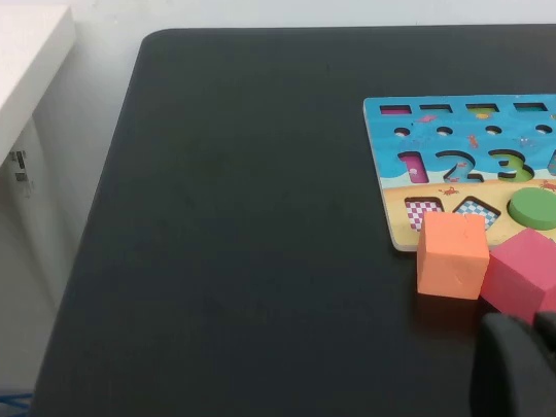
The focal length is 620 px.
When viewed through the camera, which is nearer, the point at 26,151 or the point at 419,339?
the point at 419,339

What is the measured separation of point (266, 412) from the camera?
25.7 centimetres

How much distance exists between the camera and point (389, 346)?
0.931ft

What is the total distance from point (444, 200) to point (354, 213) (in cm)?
5.1

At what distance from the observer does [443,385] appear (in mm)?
268

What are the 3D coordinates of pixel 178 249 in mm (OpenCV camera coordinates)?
(-52, 22, 328)

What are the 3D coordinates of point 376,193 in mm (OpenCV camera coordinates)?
(58, -9, 365)

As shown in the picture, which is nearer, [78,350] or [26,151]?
[78,350]

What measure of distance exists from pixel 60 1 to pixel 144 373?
1.306 ft

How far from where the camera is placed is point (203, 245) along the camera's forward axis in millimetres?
331

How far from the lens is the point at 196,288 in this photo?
0.307 meters

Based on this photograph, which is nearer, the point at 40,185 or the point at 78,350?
the point at 78,350

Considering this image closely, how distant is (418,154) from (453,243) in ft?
0.343

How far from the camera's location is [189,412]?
0.841 ft

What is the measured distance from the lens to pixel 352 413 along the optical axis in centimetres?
25.7

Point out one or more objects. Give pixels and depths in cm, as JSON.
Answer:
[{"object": "pink cube", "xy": [530, 271], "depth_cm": 28.3}]

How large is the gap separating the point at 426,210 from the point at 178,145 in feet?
0.526

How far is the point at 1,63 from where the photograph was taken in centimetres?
46.2
